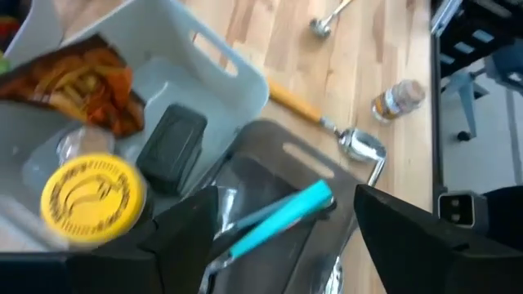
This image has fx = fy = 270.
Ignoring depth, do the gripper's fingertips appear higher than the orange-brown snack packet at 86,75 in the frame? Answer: no
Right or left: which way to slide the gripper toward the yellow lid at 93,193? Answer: left
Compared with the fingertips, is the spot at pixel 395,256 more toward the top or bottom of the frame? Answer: bottom
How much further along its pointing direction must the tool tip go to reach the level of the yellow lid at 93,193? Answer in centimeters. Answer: roughly 2.8 cm
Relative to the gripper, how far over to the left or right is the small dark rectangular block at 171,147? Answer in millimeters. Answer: 77 mm left
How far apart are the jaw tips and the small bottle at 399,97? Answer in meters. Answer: roughly 0.284 m
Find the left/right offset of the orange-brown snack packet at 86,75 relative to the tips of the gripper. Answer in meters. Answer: 0.138 m left
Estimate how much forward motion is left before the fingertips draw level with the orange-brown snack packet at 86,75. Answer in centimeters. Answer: roughly 9.7 cm
